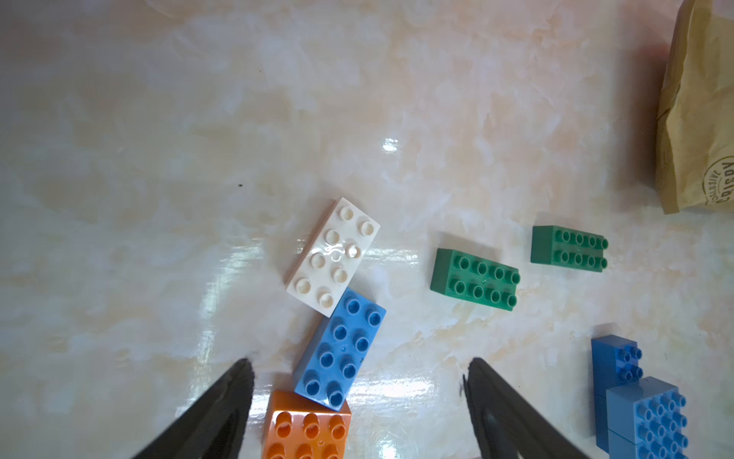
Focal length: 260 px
The answer for where the white brick @ (334,255) is vertically in the image relative to the orange brick @ (308,427) is up.
Relative to the gripper, the blue brick @ (341,350) is on the left.
Considering only the image's vertical axis, the way the white brick @ (334,255) lies from the blue brick @ (341,350) is up.
The gripper backs away from the white brick @ (334,255) by moving to the right.
In image coordinates, the gripper lies on the following side of the orange brick @ (308,427): right.
